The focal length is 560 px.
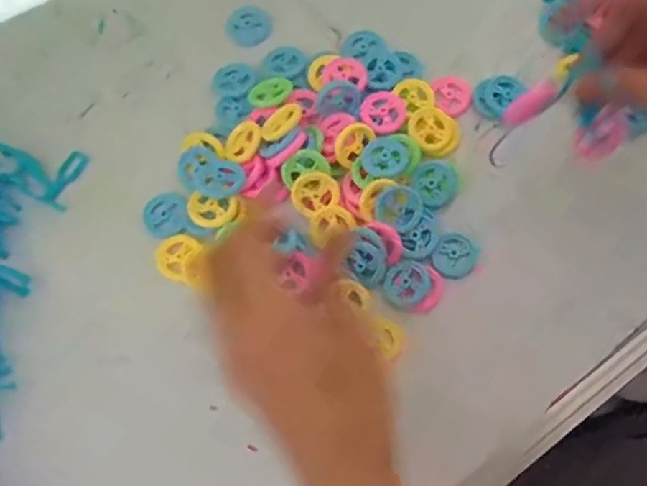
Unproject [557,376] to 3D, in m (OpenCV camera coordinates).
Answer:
(0.215, 0.122, 0.479)

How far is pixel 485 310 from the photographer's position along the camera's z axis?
0.494 m

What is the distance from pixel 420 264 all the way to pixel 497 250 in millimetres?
160

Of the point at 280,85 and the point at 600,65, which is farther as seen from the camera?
the point at 280,85

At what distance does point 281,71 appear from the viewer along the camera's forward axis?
1.334 ft

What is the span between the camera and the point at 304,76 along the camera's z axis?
0.409m

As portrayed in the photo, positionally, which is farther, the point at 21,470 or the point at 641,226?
the point at 641,226

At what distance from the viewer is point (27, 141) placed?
414 millimetres

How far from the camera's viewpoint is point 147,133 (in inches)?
16.33

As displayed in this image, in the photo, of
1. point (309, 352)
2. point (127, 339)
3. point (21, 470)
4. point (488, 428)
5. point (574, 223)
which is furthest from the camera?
point (488, 428)

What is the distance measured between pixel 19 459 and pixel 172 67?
0.269 m

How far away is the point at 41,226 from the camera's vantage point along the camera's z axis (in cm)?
39.2

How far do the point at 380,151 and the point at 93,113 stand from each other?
201 mm

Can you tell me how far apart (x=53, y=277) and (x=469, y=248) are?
26.4 centimetres

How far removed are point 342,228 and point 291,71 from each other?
0.124 meters

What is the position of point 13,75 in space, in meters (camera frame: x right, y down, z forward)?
(-0.206, -0.113, 0.437)

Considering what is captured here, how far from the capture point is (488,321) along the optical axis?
0.494m

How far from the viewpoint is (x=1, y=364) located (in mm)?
364

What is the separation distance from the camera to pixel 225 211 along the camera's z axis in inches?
14.37

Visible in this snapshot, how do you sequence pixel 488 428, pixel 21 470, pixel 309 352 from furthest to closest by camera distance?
pixel 488 428
pixel 21 470
pixel 309 352

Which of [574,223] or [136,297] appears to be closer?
[136,297]

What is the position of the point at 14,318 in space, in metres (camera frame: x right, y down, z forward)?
(-0.182, 0.047, 0.374)

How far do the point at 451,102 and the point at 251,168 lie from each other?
14.2 cm
